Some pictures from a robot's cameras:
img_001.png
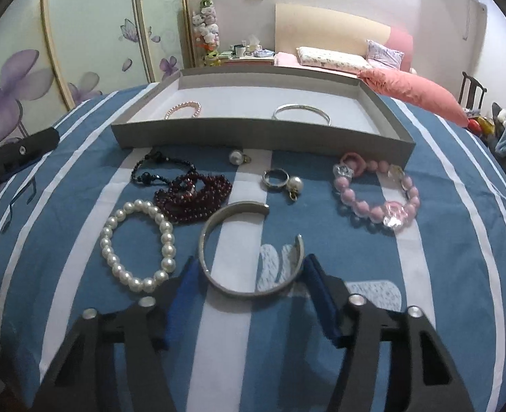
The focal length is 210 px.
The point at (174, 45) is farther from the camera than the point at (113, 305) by 127.8cm.
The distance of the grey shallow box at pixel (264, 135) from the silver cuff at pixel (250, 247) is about 10.2cm.
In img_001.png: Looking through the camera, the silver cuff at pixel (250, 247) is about 13.2cm away.
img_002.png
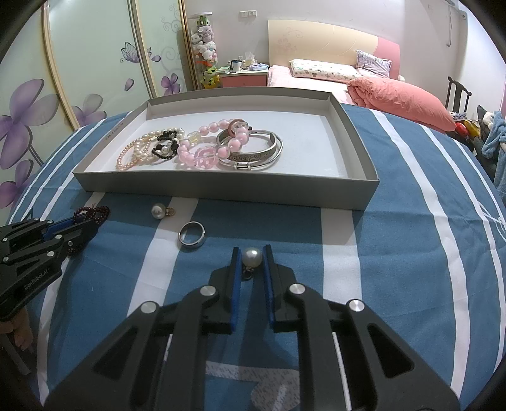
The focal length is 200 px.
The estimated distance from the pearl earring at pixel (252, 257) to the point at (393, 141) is 26.1cm.
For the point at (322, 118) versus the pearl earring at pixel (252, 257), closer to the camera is the pearl earring at pixel (252, 257).
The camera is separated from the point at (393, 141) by 21.6cm.
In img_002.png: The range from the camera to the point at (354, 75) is 123.0cm.
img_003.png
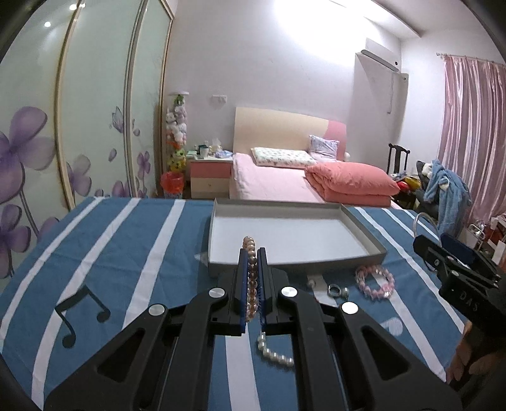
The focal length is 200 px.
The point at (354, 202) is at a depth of 130.2cm.
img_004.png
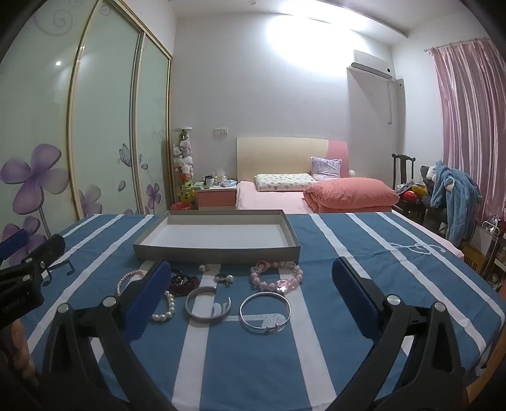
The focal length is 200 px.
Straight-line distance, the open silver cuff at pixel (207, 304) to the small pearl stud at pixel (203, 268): 8.1cm.
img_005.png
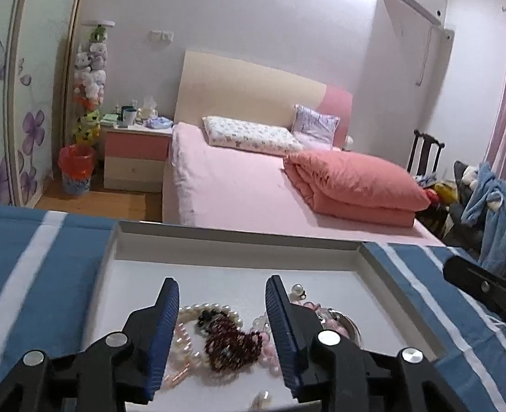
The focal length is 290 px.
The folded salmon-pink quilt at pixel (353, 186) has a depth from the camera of 121.9cm.
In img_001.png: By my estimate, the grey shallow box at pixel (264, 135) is 18.1cm from the camera.
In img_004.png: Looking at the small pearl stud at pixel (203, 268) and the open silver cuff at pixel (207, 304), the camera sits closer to the open silver cuff.
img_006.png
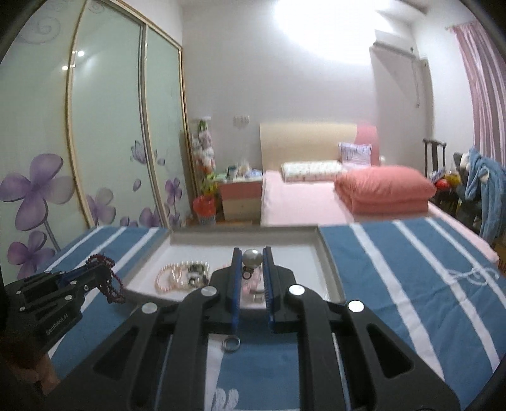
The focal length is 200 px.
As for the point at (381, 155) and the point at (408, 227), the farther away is the point at (381, 155).
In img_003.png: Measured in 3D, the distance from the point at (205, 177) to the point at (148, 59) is 139.0cm.
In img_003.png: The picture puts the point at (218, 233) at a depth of 37.0cm.
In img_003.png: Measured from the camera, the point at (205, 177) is 201.4cm away.
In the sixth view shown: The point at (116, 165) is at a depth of 106.3cm.
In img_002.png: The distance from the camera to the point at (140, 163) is 20.7cm.
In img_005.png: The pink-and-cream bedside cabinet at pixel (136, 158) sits 177.5cm from the camera.
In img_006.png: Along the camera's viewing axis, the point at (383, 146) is 201.1cm out.
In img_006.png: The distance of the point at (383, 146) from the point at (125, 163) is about 278.3cm.
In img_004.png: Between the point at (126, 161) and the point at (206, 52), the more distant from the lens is the point at (206, 52).
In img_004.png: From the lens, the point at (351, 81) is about 208.9cm away.
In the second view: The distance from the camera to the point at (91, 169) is 19.5cm.
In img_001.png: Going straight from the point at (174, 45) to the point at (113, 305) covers 206.3cm.
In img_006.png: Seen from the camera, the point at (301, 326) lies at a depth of 6.2cm.
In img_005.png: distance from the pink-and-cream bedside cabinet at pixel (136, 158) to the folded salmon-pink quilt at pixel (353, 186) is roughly 136.3cm
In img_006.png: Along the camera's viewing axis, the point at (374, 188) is 101.1cm out.
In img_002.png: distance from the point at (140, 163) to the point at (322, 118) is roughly 25.1cm
